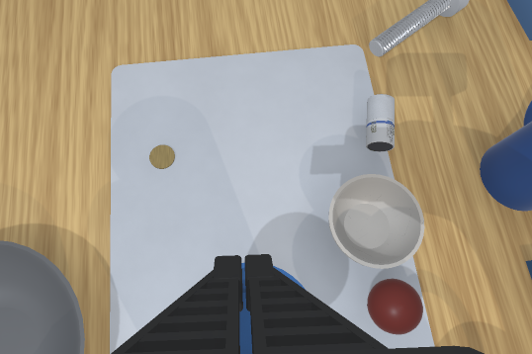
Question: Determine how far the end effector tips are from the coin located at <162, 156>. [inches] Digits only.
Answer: 11.0

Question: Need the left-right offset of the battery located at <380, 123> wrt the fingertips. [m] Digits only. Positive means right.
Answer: 0.133

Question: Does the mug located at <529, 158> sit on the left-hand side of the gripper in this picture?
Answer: No.

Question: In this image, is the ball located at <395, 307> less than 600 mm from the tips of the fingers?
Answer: Yes.

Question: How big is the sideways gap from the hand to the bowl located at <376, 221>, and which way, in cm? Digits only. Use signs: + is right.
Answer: 12.5

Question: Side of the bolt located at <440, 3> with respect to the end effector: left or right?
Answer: right

